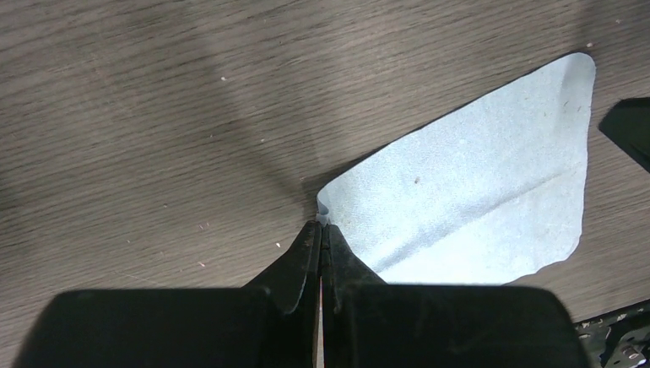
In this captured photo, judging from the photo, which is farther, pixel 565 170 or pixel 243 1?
pixel 565 170

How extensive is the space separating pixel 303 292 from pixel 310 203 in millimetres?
80

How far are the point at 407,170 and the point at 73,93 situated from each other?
0.122 m

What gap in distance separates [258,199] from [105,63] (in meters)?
0.070

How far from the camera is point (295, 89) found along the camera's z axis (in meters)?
0.124

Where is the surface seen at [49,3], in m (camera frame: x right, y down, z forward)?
(-0.073, -0.048, 0.096)

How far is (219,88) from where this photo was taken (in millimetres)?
119

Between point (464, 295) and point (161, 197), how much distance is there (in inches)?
5.04

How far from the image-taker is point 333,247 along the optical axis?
4.32 inches

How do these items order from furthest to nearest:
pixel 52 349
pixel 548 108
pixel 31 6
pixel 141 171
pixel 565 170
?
pixel 565 170, pixel 548 108, pixel 141 171, pixel 31 6, pixel 52 349

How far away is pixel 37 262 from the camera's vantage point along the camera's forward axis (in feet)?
0.469

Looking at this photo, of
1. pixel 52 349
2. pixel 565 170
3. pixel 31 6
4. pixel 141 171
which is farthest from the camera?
pixel 565 170

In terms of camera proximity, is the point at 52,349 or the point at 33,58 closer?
the point at 52,349

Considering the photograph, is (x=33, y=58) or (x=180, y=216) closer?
(x=33, y=58)

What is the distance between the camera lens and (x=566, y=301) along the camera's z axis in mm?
256

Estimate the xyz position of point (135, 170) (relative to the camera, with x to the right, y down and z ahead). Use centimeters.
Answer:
(-6.7, -0.5, 12.9)

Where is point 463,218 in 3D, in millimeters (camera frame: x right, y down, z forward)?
(68, 17, 179)

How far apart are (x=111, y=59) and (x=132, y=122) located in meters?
0.021

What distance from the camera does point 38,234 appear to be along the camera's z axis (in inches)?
5.34

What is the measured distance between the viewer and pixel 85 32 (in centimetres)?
10.2

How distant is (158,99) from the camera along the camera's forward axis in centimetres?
11.6

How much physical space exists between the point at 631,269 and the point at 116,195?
0.314 m

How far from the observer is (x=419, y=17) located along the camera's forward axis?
11.9 centimetres
